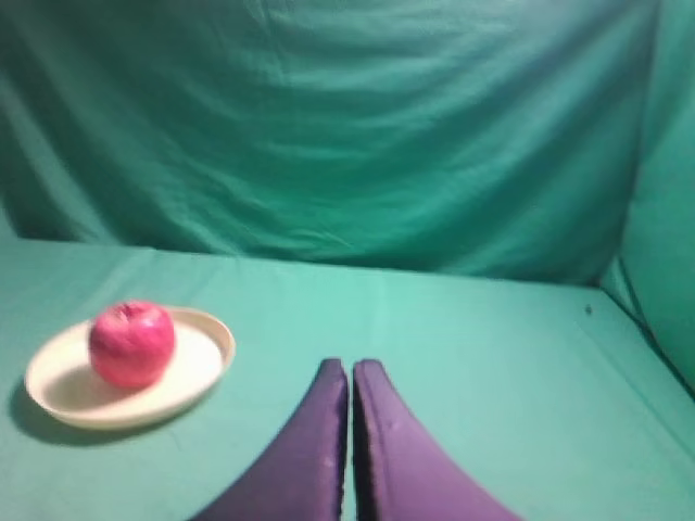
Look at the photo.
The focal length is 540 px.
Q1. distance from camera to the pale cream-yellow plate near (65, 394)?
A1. 49.5 cm.

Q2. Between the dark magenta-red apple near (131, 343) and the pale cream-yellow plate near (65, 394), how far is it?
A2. 8.3 cm.

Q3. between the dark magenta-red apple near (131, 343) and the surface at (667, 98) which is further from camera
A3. The surface at (667, 98).

